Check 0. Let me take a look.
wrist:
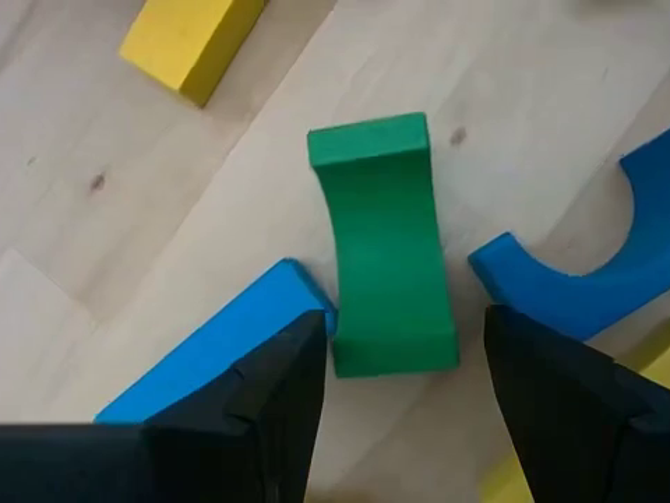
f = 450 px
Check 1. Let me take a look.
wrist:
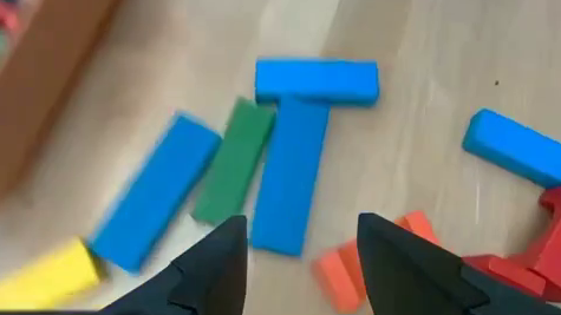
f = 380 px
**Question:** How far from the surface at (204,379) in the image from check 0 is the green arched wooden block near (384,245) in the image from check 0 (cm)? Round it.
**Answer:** Approximately 6 centimeters.

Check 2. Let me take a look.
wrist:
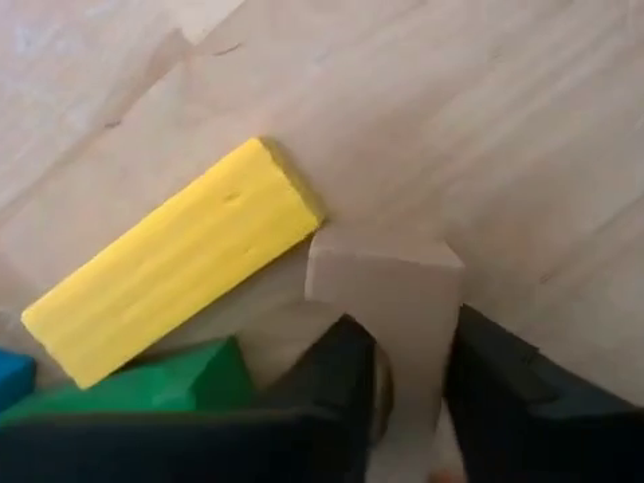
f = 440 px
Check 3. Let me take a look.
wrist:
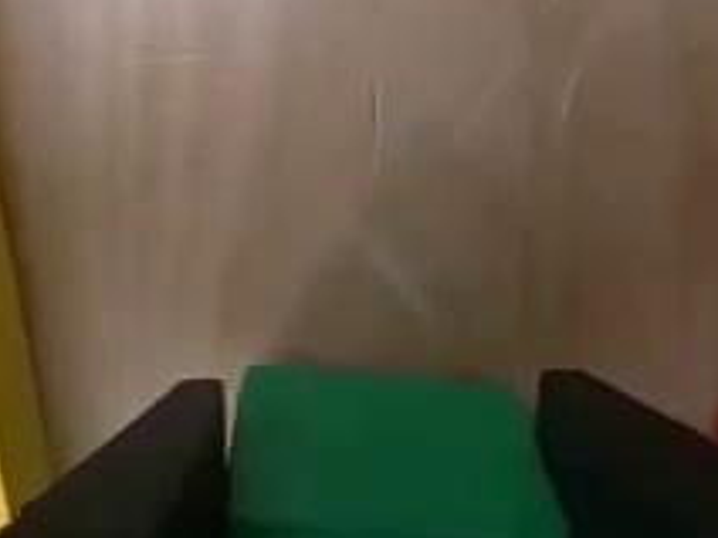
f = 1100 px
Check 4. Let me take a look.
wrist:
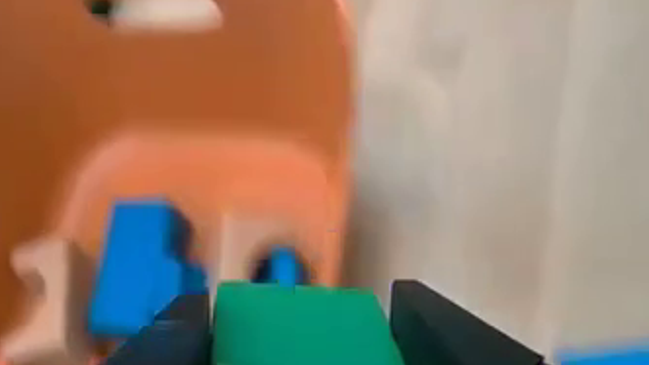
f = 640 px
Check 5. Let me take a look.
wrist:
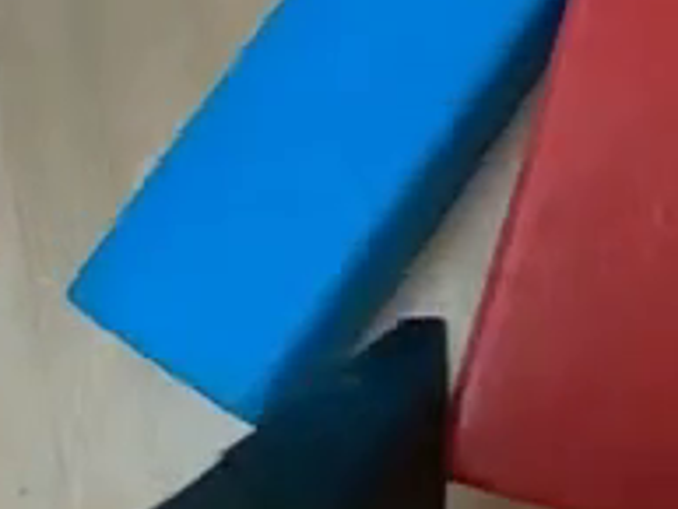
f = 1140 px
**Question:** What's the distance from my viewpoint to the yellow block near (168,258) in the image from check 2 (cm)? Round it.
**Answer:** Roughly 10 centimeters from the viewpoint.

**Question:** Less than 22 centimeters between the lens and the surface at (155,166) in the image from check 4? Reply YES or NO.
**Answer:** NO

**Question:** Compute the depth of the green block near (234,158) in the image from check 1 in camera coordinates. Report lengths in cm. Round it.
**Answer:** 22 centimeters from the camera.

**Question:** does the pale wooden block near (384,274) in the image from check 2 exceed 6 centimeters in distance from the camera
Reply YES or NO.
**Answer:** YES

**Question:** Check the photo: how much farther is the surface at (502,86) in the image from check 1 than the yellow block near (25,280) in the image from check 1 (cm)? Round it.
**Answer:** Depth difference is 7 centimeters.

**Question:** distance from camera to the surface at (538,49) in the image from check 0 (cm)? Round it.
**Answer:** It's about 13 centimeters away.

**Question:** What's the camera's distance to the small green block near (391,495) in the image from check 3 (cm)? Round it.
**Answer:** Close to 10 centimeters.

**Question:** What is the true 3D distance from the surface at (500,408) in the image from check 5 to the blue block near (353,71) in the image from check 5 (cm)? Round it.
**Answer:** Approximately 4 centimeters.

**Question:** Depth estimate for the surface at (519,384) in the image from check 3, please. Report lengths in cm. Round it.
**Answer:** 12 centimeters from the camera.

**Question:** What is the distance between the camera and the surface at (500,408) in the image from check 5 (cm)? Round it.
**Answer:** 9 centimeters or so.

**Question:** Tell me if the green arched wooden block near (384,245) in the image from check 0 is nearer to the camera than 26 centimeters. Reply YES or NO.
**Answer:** YES

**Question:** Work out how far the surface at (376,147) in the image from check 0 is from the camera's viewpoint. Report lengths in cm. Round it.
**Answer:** Looks like 11 centimeters.

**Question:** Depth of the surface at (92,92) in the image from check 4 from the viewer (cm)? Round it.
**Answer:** I'd say 30 centimeters.

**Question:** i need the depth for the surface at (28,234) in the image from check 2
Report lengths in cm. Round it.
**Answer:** 12 centimeters or so.

